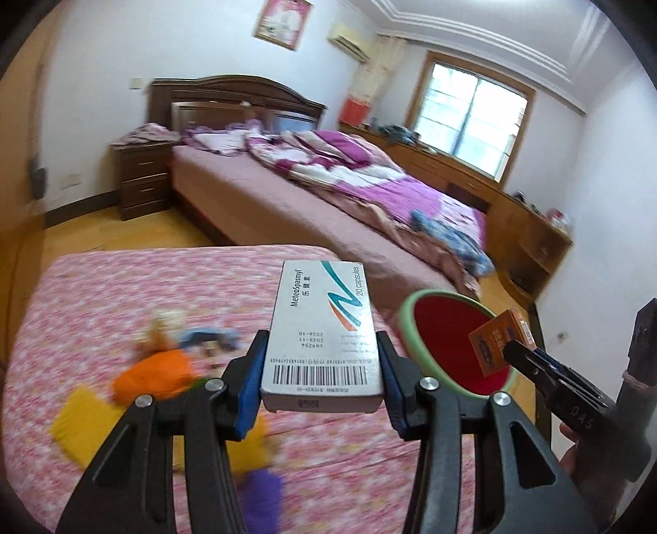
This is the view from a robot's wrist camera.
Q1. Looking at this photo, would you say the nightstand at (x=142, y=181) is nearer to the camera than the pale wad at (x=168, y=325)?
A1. no

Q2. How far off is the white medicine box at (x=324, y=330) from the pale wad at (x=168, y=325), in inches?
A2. 7.2

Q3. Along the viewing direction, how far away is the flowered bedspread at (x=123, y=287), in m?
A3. 0.277

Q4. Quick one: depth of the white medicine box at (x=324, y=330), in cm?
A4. 10.5

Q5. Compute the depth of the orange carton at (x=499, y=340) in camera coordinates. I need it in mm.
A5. 178

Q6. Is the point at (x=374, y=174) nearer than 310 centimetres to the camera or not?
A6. yes

